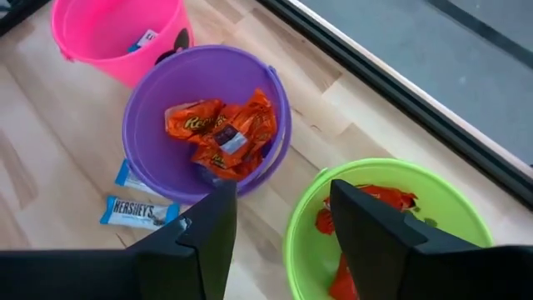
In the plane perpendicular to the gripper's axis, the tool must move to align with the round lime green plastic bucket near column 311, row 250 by 1.6 in right and 6.1 in down.
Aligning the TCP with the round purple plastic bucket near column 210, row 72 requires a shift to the left.
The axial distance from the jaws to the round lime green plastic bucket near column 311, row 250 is 5.7 in.
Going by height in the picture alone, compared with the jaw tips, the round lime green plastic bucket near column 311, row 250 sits lower.
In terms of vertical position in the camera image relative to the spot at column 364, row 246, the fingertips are further up.
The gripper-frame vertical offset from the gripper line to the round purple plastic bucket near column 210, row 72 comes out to 1.2 in up.
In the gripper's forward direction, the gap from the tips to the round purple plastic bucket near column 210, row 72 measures 7.9 in.
